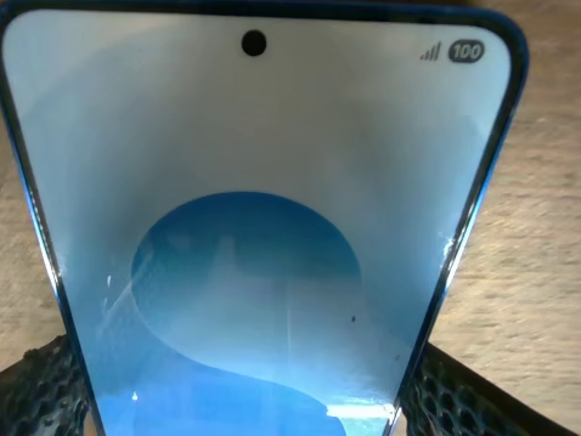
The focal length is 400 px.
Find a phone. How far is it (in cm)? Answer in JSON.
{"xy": [258, 139], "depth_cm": 5.9}
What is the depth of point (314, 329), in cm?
7.8
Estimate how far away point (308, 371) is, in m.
0.08
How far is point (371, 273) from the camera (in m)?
0.07
